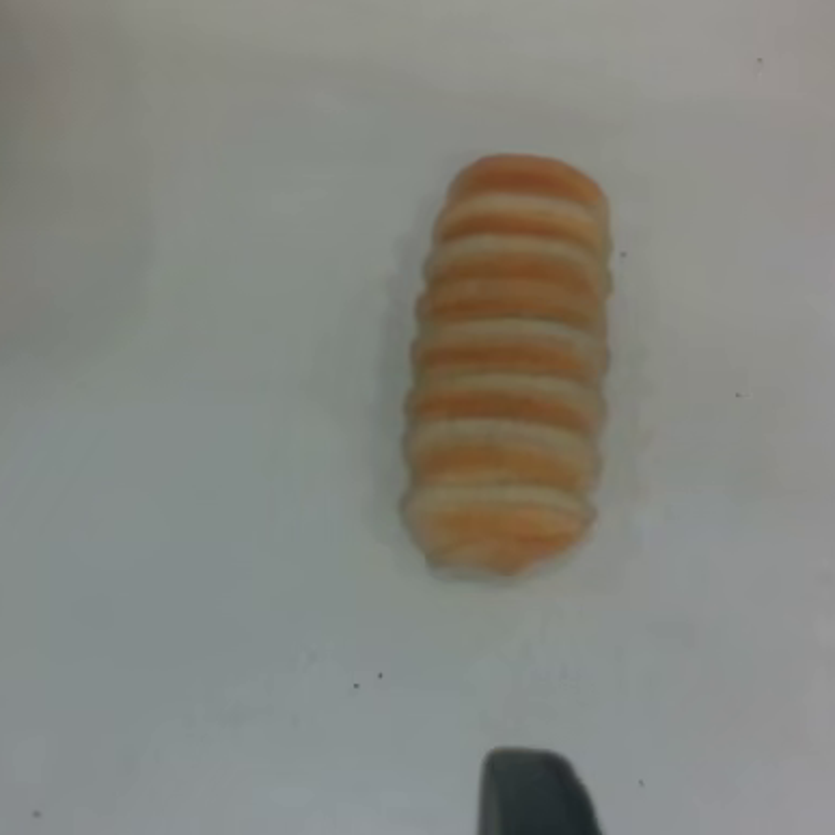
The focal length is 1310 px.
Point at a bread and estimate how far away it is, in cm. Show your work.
Position in the image: (508, 354)
Endpoints: (489, 570), (532, 155)
Apparent size = sqrt((532 - 489)^2 + (570 - 155)^2) = 417 px
Physical size ≈ 14.2 cm
Depth = focal length * physical size / apparent size = 1310 * 14.2 / 417 = 44.6 cm
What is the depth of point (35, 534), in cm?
46.1
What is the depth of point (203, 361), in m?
0.478
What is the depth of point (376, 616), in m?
0.440
